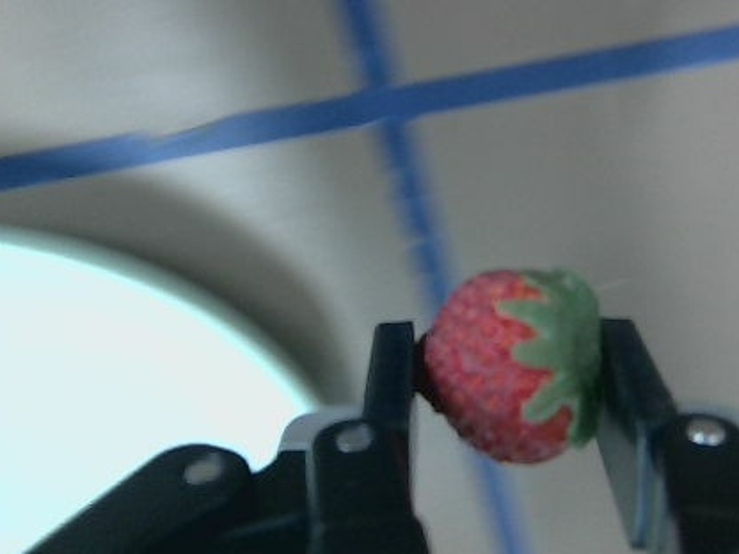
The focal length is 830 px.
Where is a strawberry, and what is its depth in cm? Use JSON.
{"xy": [510, 348], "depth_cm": 12.9}
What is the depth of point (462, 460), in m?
0.279
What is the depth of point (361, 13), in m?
0.196
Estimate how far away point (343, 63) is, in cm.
20.2
